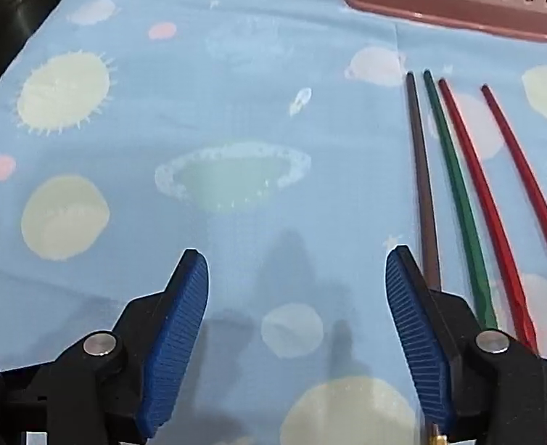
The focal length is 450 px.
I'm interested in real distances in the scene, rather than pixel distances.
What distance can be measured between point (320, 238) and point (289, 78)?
0.103 meters

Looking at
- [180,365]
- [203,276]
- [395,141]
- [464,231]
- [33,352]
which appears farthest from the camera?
[395,141]

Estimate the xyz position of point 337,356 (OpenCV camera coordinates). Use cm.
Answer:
(2.5, 5.4, 17.3)

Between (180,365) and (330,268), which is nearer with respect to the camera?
(180,365)

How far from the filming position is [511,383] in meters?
0.067

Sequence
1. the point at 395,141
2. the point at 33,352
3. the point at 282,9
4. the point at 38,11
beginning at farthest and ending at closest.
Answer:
the point at 38,11, the point at 282,9, the point at 395,141, the point at 33,352

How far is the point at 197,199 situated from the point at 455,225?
4.82 inches

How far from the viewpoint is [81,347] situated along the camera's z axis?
79mm

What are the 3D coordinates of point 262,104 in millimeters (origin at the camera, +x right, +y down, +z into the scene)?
(-6, -64, 237)

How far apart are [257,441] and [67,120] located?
193 millimetres

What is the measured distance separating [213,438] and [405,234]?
0.121 meters

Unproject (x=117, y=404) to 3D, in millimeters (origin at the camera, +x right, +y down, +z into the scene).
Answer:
(-27, 33, 71)

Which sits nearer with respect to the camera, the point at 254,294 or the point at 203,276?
the point at 203,276

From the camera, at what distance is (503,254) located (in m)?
0.188

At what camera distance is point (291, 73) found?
0.249 m

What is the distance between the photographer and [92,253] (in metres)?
0.193

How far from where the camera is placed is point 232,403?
0.163 metres

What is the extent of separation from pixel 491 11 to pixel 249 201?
220 millimetres

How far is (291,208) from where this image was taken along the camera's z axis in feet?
0.675

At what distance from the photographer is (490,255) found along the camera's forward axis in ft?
0.633

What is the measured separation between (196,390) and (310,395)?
4.3 centimetres

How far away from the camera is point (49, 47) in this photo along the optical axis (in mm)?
264

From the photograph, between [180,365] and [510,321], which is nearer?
[180,365]
